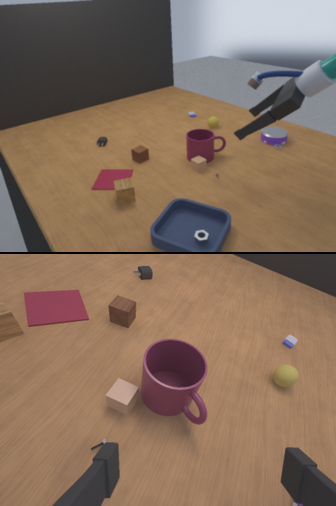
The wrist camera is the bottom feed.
### Give me the range from the camera to the bolt near (98, 444). [mm]
around 238 millimeters

### What's the camera depth reading for the cube near (123, 311) in mm?
around 344 millimeters

### Taking the tile near (54, 307) as the reference, how far behind it is the plug near (290, 341) in depth in mm?
around 55 millimeters

### Find the depth of the mug near (173, 371). [mm]
around 321 millimeters

### How far away from the viewer does the block near (123, 396) sit in mm?
around 251 millimeters

### In this image, is the spot at pixel (59, 434) over 100 millimeters away from the camera?
yes

### closest to cam between the spot at pixel (90, 423) and the ball near (286, 375)?
the spot at pixel (90, 423)

